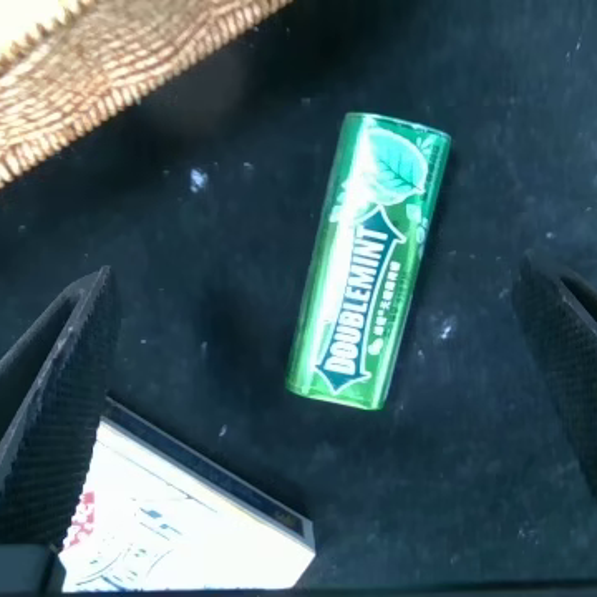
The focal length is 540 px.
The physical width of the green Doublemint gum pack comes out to 3.0 centimetres.
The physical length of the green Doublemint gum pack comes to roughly 8.0 centimetres.
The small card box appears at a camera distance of 15.8 centimetres.
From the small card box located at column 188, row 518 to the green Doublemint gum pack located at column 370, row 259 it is 9.2 centimetres.
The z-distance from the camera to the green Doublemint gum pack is 14.8 centimetres.
